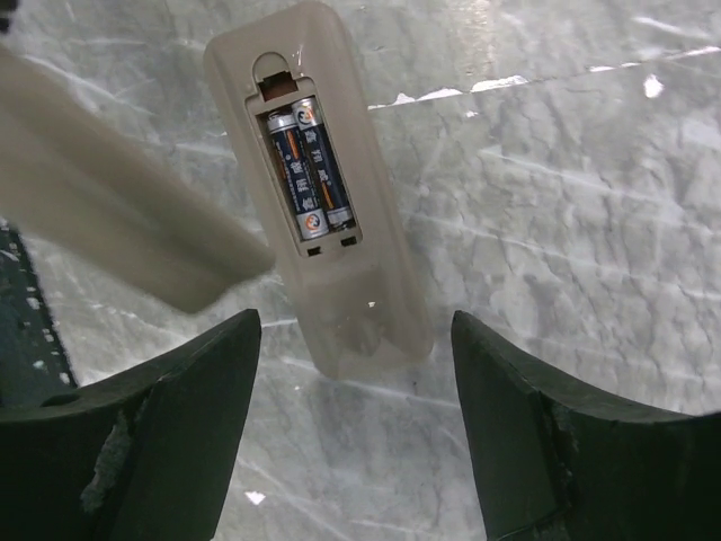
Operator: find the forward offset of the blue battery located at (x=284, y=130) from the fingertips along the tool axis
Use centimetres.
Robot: around 4.7 centimetres
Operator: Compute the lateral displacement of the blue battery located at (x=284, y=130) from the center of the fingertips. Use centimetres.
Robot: 2.3 centimetres to the left
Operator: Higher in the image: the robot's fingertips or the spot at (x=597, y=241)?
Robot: the spot at (x=597, y=241)
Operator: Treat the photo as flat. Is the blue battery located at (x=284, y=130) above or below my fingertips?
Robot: above
